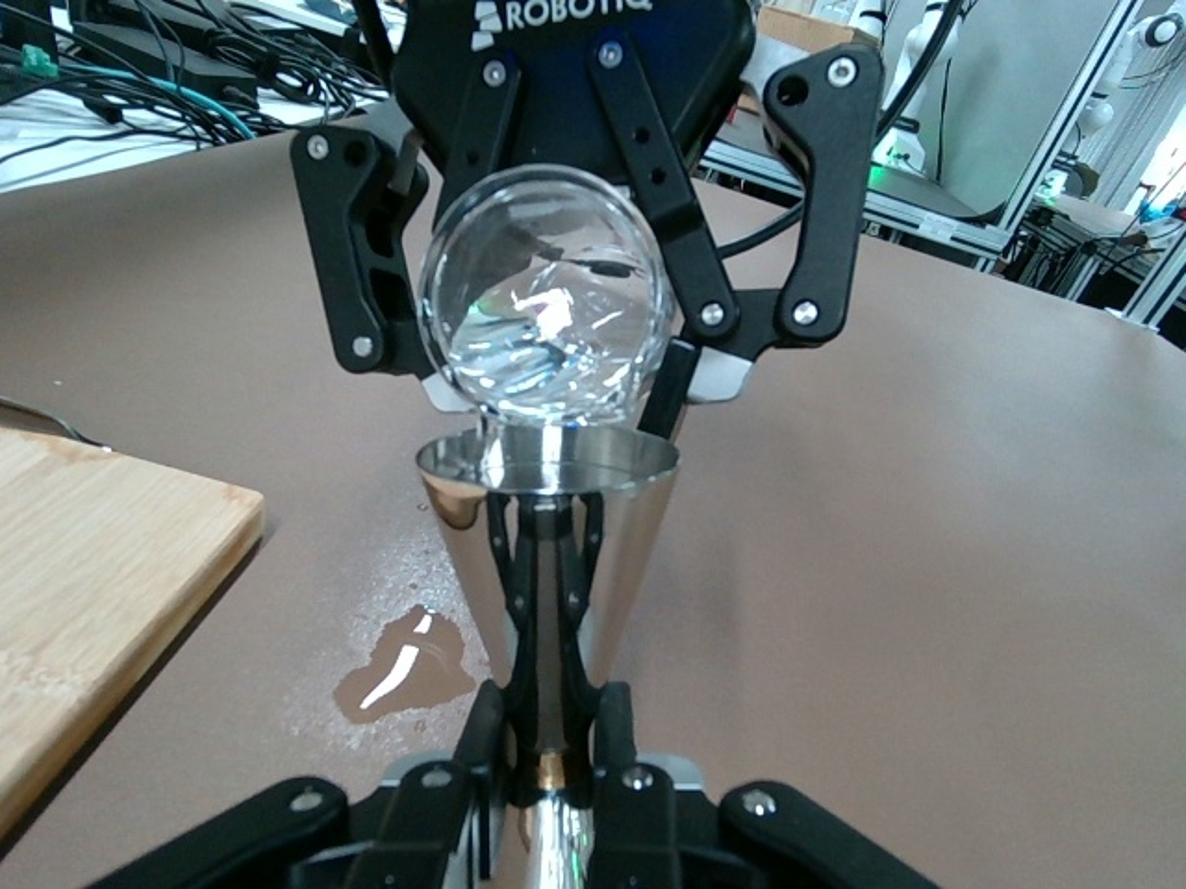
For the small puddle, is its width over 0.8 inches? Reply YES or NO. YES
Tell me the distance from the viewpoint to the small puddle. Round it. ~9 inches
